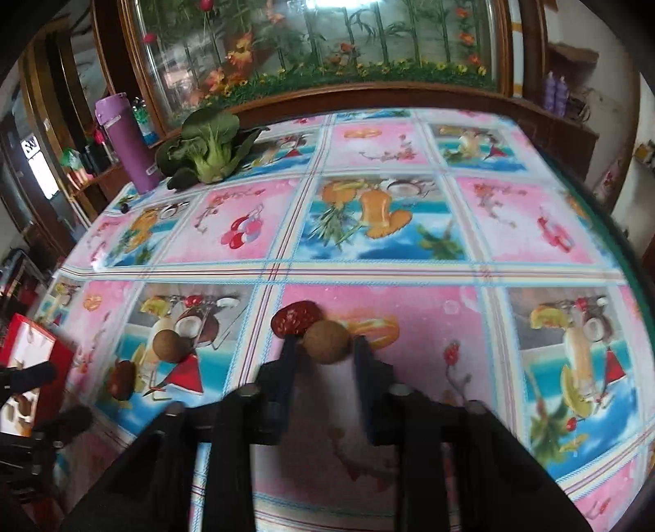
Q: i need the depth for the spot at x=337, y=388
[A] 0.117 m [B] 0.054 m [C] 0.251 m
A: [A]
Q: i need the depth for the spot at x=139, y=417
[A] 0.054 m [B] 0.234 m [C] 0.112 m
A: [C]
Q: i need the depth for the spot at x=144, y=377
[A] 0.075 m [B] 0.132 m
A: [B]
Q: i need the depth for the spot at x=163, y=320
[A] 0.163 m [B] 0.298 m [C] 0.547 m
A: [A]
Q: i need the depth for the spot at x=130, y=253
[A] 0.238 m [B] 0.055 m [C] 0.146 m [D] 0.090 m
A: [A]
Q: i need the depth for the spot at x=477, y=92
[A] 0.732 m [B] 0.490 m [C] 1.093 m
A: [A]
